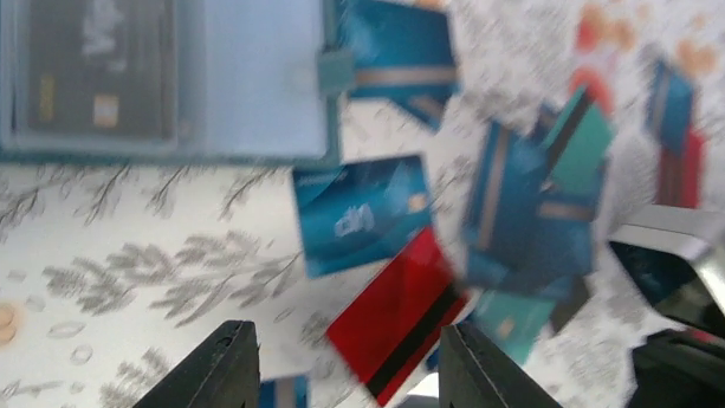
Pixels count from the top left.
(1) In a coordinate system for this image where y increases upward, would the red card seen at (382, 334) get a higher y value than the blue VIP card seen at (362, 200)?
Solution: no
(2) Suppose the image is rotated 180 degrees. Which of the red card seen at (382, 334) or the blue VIP card seen at (362, 200) would end up nearer the top edge?
Solution: the red card
